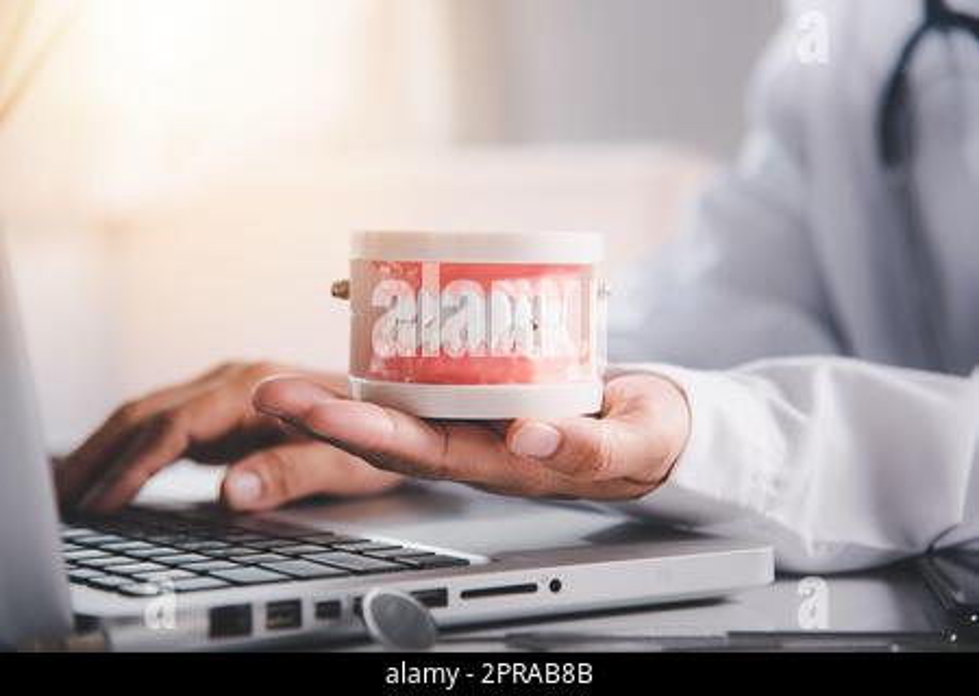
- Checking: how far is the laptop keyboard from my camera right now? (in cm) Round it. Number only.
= 83
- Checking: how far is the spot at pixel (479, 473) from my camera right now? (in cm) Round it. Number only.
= 82
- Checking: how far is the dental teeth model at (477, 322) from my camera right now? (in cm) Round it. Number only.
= 79
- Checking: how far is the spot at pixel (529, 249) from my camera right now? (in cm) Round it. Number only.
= 79
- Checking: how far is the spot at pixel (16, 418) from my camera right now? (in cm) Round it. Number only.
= 72
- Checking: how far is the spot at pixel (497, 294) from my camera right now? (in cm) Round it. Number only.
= 79
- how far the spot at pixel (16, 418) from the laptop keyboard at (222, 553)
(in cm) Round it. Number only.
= 13
